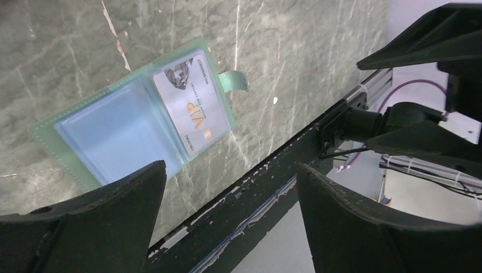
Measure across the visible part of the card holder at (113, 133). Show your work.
Real size ≈ 19.4 cm
Edge pixels: (68, 170), (244, 75)
Size in pixels = √((244 - 68)² + (170 - 75)²) = 200 px
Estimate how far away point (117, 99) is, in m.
0.19
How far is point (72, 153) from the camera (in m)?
0.18
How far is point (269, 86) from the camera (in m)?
0.32
